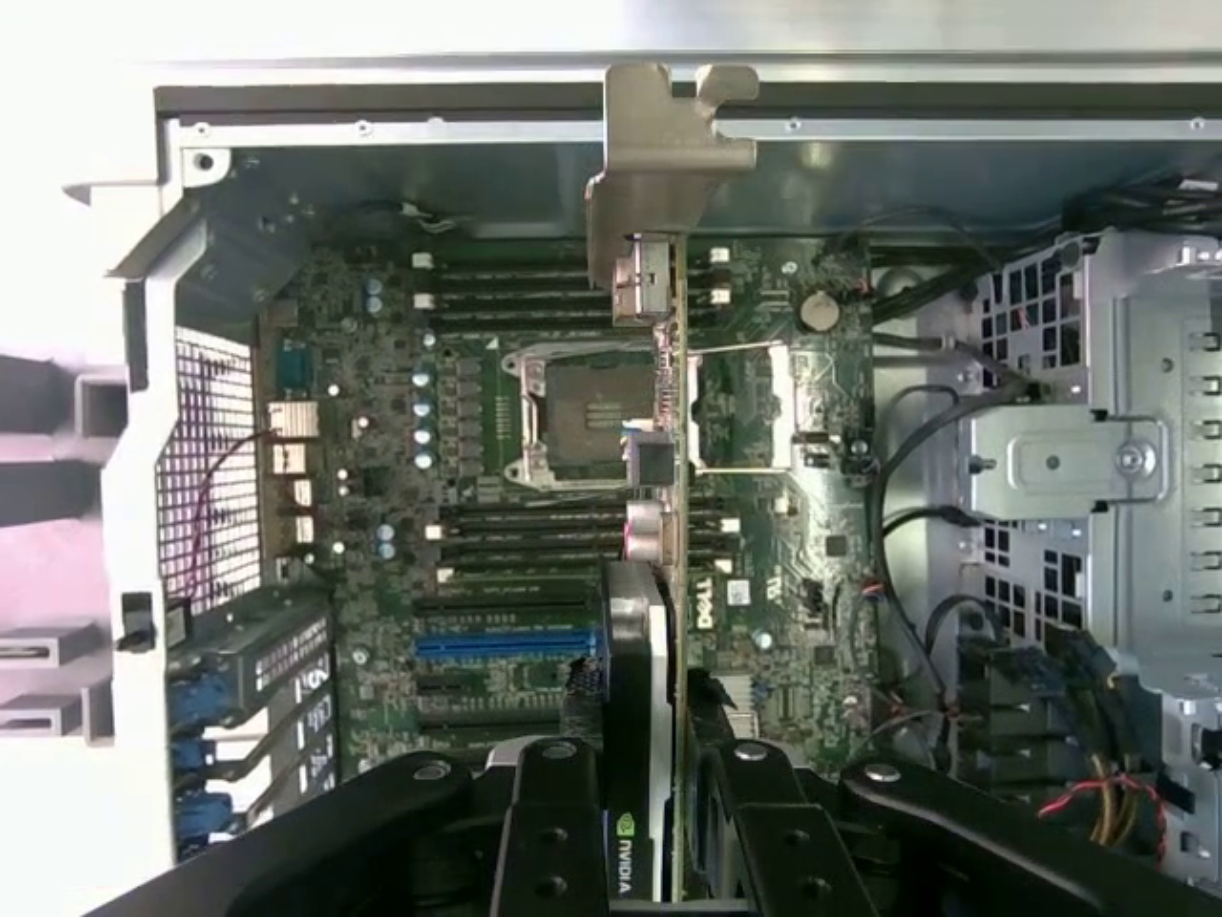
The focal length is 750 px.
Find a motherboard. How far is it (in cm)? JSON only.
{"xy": [455, 396], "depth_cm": 38.5}
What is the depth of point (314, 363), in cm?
38.3
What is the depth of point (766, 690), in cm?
39.8
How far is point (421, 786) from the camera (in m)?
0.10
